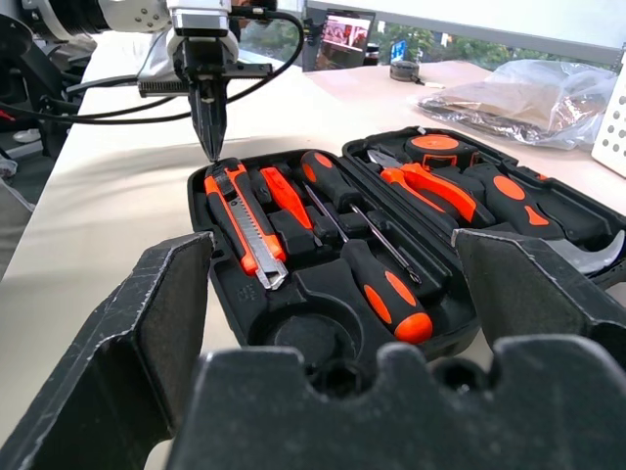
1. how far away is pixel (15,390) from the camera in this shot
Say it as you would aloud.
Twenty centimetres
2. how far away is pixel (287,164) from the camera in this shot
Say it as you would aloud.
Thirty-seven centimetres
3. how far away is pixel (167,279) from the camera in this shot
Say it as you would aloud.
Seven centimetres
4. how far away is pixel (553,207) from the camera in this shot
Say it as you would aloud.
Twenty-nine centimetres
